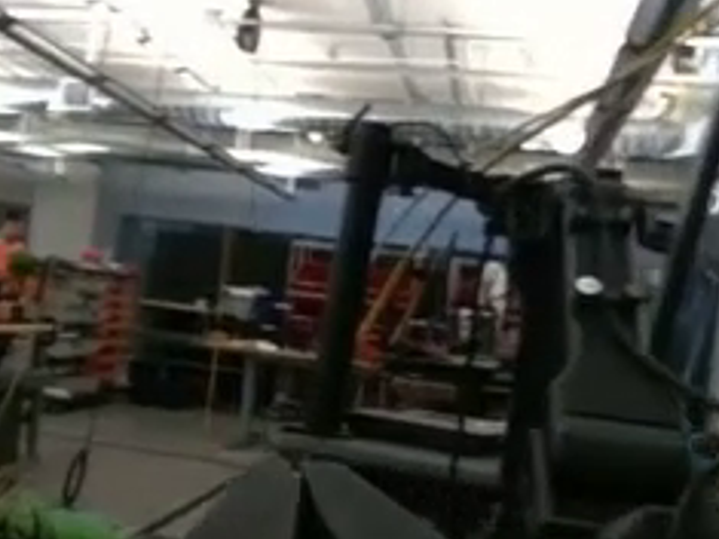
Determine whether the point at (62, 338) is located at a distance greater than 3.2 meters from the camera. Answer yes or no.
yes
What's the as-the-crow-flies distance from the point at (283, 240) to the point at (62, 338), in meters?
1.40 meters
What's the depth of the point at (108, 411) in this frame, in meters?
5.78 meters
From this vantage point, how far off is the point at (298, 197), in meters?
5.87 meters
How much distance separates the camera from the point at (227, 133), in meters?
5.81 meters
